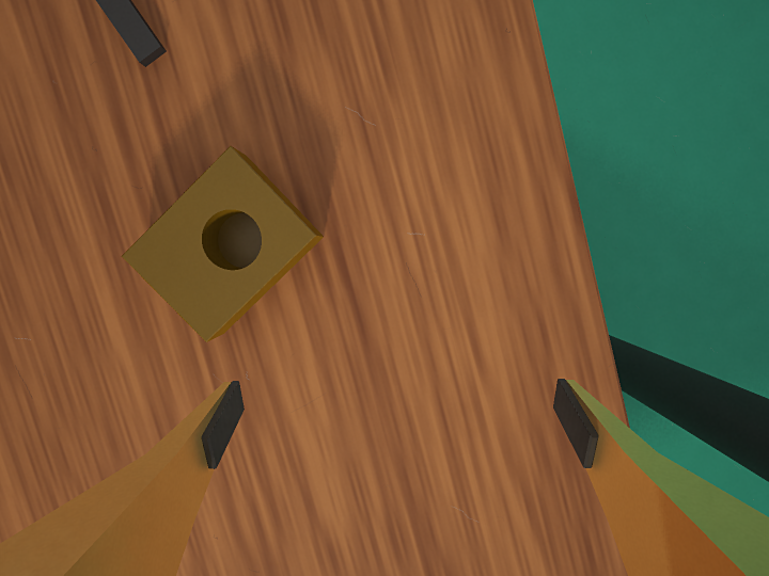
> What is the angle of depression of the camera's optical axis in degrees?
85
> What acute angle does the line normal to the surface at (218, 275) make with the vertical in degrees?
0
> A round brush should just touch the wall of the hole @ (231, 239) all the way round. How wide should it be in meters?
0.029
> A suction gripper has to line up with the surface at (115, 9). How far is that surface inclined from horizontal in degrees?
0
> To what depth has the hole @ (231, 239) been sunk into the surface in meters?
0.020
